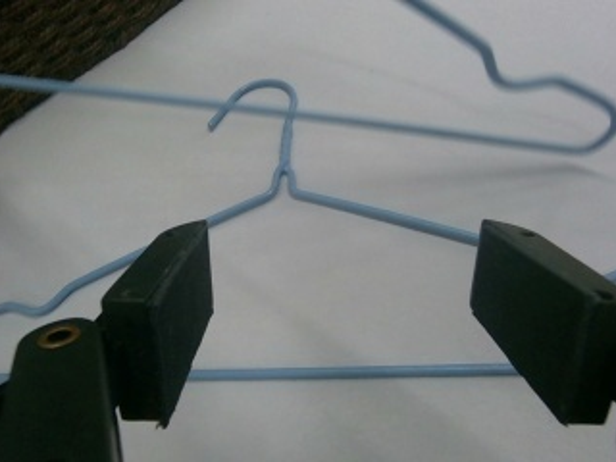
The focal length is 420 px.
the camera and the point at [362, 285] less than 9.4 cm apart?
no

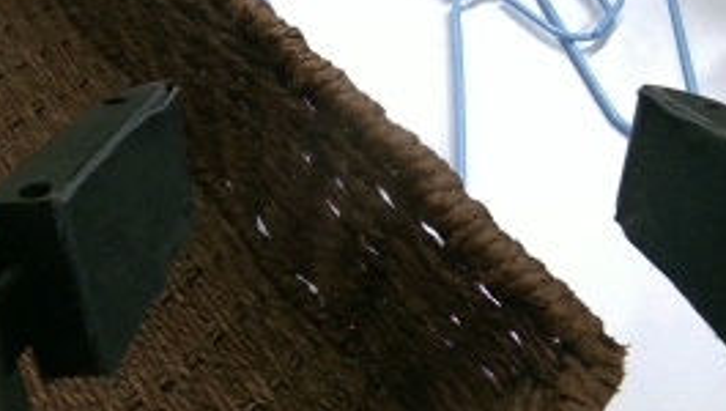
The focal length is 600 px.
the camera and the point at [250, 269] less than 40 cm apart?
yes

